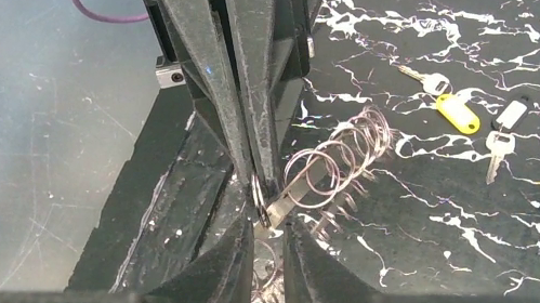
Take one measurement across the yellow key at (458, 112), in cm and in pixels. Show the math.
Real span ≈ 4.8 cm
Edge pixels: (441, 95), (476, 130)
Span in pixels = √((476 − 441)² + (130 − 95)²) = 49 px
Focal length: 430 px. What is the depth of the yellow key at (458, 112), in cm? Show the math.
Distance = focal length × real span / span in pixels = 430 × 4.8 / 49 = 42.1 cm
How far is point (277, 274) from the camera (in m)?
0.40
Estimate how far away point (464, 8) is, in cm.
45.9
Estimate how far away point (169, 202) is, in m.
0.45
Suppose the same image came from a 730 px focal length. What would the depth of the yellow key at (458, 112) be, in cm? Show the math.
Distance = focal length × real span / span in pixels = 730 × 4.8 / 49 = 71.5 cm
